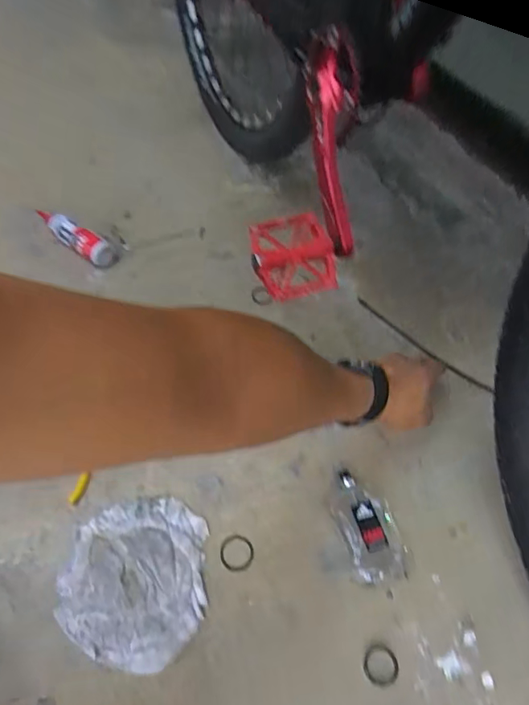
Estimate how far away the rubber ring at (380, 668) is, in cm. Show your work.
Opposite edges: (380, 642), (380, 687)
Physical size: about 4.4 cm
Size in pixels = 687 - 642 = 45 px
Focal length: about 500 px
Depth = focal length * physical size / size in pixels = 500 * 4.4 / 45 = 48.9 cm
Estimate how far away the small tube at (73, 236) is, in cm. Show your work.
Opposite edges: (36, 212), (117, 262)
Physical size: about 15.2 cm
Size in pixels = sqrt((117 - 36)^2 + (262 - 212)^2) = 95 px
Depth = focal length * physical size / size in pixels = 500 * 15.2 / 95 = 80.0 cm
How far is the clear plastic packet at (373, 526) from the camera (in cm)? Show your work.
Opposite edges: (343, 469), (383, 582)
Physical size: about 13.5 cm
Size in pixels = sqrt((383 - 343)^2 + (582 - 469)^2) = 120 px
Depth = focal length * physical size / size in pixels = 500 * 13.5 / 120 = 56.2 cm
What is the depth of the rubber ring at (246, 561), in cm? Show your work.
Opposite edges: (236, 533), (236, 572)
Physical size: about 4.3 cm
Size in pixels = 572 - 533 = 39 px
Depth = focal length * physical size / size in pixels = 500 * 4.3 / 39 = 55.1 cm
